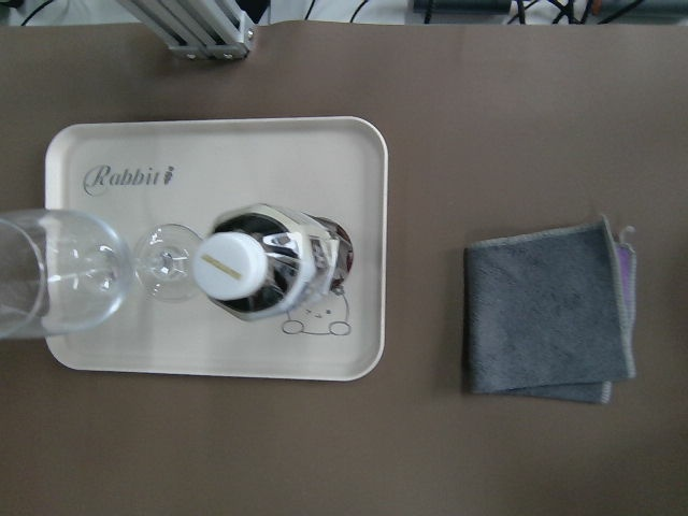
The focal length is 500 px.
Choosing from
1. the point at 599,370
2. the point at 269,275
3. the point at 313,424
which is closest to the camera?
the point at 269,275

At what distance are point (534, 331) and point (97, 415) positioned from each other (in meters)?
0.395

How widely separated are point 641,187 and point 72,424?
53.8cm

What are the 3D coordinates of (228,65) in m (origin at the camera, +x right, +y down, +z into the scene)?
(-0.102, -0.168, 0.435)

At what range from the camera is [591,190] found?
401 millimetres

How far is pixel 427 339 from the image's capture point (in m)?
0.420

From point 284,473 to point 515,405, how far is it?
20.7cm

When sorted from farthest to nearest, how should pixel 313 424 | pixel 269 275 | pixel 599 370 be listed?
1. pixel 313 424
2. pixel 599 370
3. pixel 269 275

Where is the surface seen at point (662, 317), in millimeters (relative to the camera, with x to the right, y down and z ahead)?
(254, 49, 397)

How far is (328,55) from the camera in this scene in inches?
16.70

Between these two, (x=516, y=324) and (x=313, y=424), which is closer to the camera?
(x=516, y=324)

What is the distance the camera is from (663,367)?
1.305ft

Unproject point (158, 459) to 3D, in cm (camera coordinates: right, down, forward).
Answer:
(-17.0, 18.5, 45.2)

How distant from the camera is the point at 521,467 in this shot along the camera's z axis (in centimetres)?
41.2

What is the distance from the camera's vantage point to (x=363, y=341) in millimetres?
425

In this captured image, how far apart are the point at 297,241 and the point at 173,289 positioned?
0.231m

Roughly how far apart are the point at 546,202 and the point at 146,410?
393 mm

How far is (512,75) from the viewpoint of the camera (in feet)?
1.332

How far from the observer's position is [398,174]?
42.0 cm

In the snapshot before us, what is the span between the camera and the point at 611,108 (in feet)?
1.303

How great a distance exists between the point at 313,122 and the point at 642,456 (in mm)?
386

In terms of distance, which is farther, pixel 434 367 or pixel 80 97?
pixel 80 97

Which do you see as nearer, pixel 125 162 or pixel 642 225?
pixel 642 225
